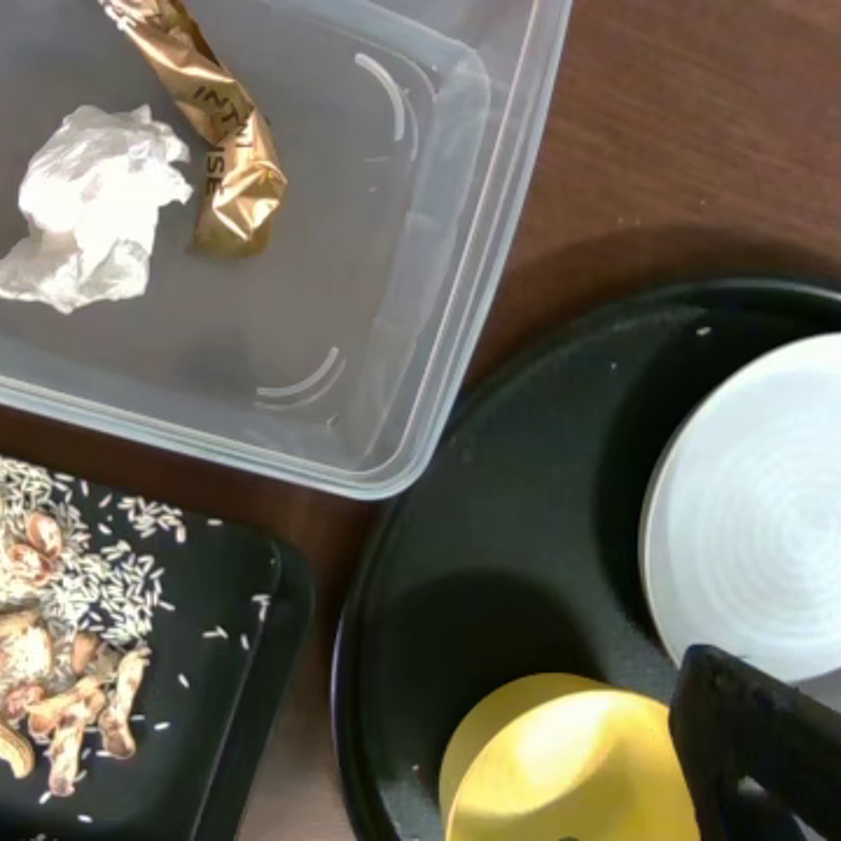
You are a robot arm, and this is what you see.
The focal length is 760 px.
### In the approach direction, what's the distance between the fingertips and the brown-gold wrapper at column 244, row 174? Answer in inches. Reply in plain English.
Counting only the direction the gripper points, the brown-gold wrapper at column 244, row 174 is ahead of the jaw tips by 8.9in.

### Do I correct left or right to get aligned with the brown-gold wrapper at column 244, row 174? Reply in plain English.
With the gripper as reference, the brown-gold wrapper at column 244, row 174 sits to the left.

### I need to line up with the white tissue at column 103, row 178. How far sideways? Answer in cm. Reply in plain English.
Relative to the jaws, the side-to-side position of the white tissue at column 103, row 178 is 7.1cm to the left.

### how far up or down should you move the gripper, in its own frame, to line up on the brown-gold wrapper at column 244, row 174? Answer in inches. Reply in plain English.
The up/down offset of the brown-gold wrapper at column 244, row 174 from the tool axis, in the gripper's own frame, is 1.2in up.

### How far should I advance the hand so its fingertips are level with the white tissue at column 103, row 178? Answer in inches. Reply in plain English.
The forward distance from the fingertips along the tool axis to the white tissue at column 103, row 178 is 7.9in.

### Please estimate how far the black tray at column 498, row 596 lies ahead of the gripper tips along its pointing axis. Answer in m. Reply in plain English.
The remaining forward travel before the fingers are even with the black tray at column 498, row 596 is 0.206m.

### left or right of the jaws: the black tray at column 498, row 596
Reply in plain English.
With the gripper as reference, the black tray at column 498, row 596 sits to the right.

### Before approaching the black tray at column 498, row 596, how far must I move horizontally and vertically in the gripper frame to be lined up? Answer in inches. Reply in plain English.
To line the gripper up with the black tray at column 498, row 596 in its own frame, it should move 3.4in to the right and 6.0in down.

